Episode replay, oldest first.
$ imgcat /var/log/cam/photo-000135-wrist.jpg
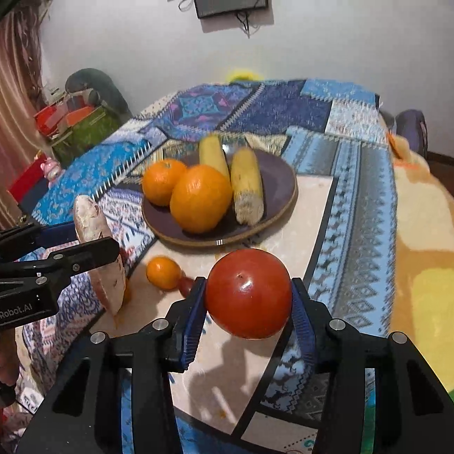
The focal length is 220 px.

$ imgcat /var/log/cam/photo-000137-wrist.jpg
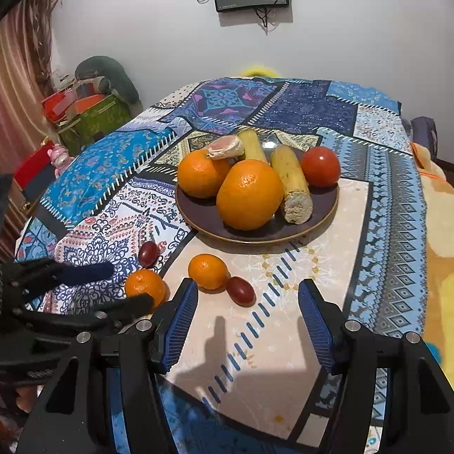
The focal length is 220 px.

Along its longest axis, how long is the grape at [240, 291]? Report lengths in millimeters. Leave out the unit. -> 28
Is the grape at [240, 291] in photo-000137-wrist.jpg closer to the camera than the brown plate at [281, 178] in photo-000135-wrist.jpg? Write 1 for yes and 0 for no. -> 1
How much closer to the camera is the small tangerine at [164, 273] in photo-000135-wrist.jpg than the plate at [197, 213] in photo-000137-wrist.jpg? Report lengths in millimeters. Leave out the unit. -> 49
